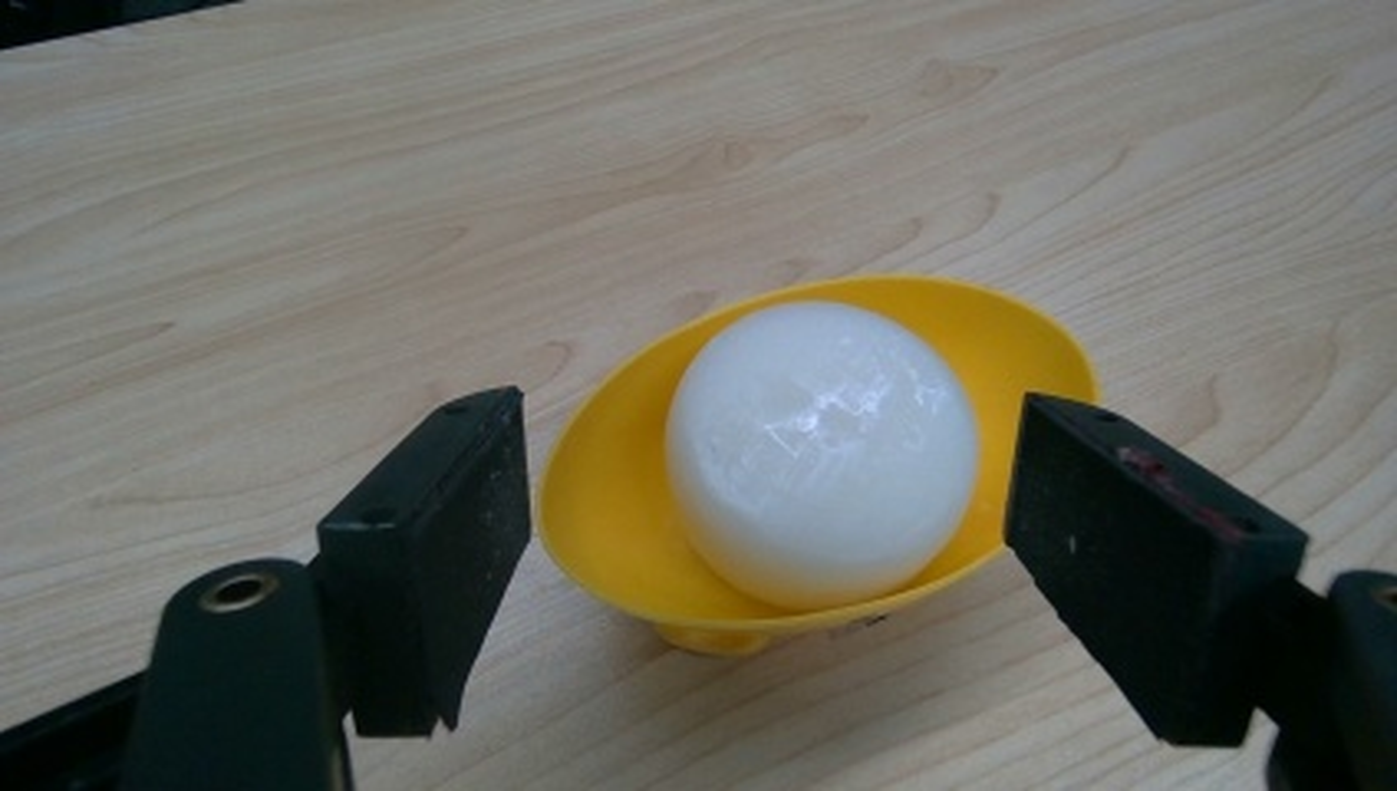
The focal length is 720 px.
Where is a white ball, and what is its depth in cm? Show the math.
Location: (822, 446)
Edge pixels: (667, 456), (976, 456)
Apparent size = 976 − 667 = 309 px
Actual size ≈ 6.3 cm
Depth = focal length × actual size / apparent size = 720 × 6.3 / 309 = 14.7 cm
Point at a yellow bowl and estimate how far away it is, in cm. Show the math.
Location: (607, 512)
Edge pixels: (545, 536), (1091, 374)
Apparent size = √((1091 − 545)² + (536 − 374)²) = 570 px
Actual size ≈ 12.6 cm
Depth = focal length × actual size / apparent size = 720 × 12.6 / 570 = 15.9 cm
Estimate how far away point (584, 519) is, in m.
0.154
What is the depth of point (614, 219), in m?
0.258
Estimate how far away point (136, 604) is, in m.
0.186
